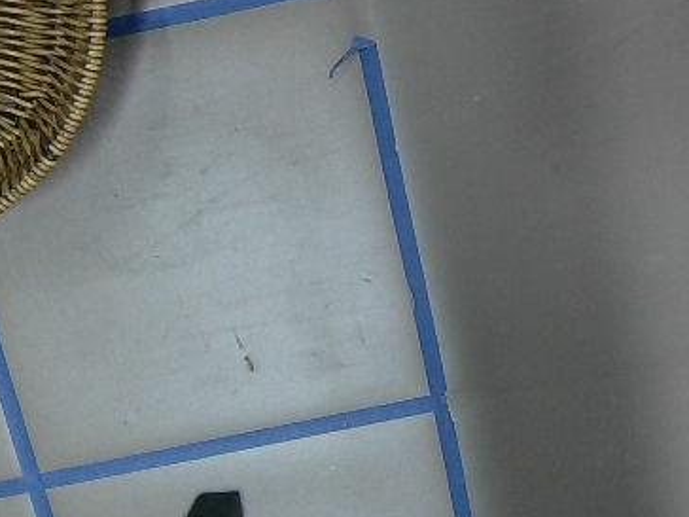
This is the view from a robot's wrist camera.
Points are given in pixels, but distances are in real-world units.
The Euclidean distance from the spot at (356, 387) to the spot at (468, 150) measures 15 centimeters.
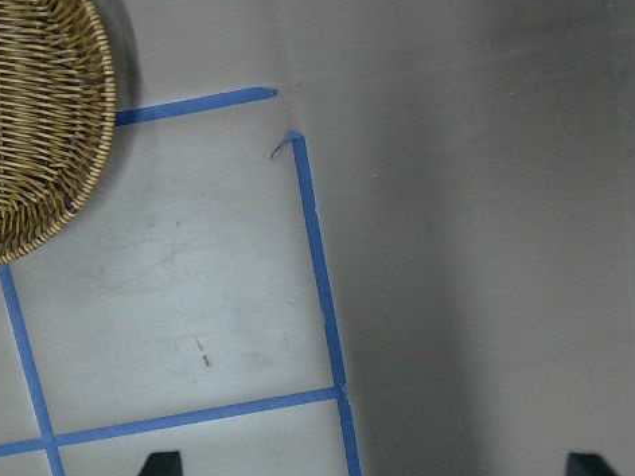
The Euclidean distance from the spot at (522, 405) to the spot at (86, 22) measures 43 centimeters.
